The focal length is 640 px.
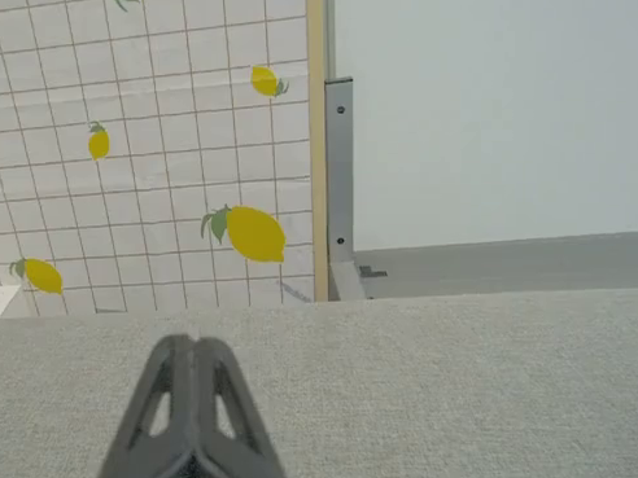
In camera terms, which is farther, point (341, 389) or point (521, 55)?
point (521, 55)

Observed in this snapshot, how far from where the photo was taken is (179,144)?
2.853ft

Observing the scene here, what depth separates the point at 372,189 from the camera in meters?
1.107

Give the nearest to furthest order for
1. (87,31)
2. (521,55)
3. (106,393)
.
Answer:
1. (106,393)
2. (87,31)
3. (521,55)

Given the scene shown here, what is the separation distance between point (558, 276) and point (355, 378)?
92.0cm

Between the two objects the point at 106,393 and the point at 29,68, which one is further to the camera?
the point at 29,68

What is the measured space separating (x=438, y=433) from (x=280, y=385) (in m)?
0.082

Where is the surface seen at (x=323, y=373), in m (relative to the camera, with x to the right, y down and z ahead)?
(0.003, 0.073, 0.350)

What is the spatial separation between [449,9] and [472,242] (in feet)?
1.237

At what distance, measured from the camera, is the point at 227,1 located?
0.805 meters

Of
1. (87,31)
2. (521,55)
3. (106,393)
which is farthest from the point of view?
(521,55)

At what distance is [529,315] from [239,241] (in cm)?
56.9

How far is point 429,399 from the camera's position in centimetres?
32.8

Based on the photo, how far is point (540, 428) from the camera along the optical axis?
31.0 centimetres

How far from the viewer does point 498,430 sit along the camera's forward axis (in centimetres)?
30.8

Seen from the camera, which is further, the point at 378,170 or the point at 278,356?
the point at 378,170

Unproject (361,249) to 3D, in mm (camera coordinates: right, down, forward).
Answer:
(69, 19, 1151)

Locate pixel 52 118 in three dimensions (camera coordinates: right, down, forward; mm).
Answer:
(-362, -170, 840)

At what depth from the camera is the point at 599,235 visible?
1.171m

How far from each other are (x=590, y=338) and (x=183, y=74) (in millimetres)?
612

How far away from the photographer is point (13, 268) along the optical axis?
92.6 centimetres

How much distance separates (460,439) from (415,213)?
2.775 ft

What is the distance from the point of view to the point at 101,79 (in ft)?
2.713
